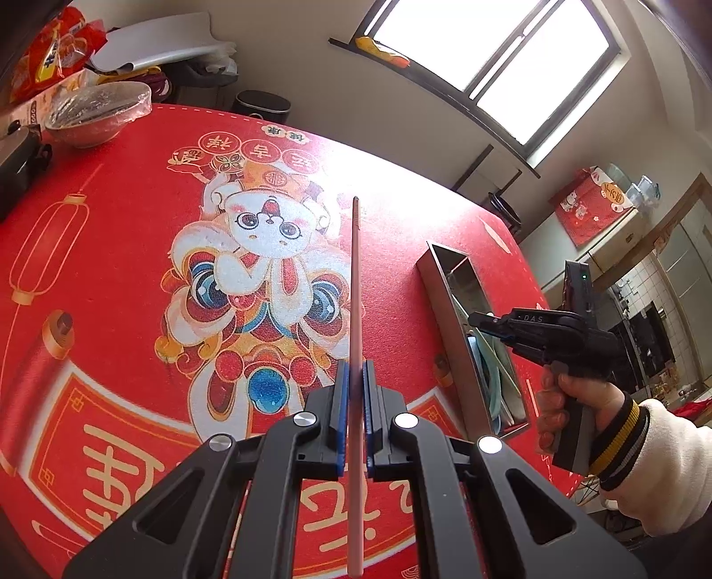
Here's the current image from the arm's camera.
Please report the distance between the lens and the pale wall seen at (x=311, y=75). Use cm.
The pale wall seen at (x=311, y=75) sits about 88.0cm away.
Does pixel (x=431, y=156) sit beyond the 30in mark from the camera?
Yes.
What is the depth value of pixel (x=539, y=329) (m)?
Roughly 0.218m.
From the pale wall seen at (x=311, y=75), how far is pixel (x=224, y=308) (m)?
About 1.156m.
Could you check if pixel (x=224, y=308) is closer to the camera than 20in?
Yes.
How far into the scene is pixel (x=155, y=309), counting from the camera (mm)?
Roughly 193mm.
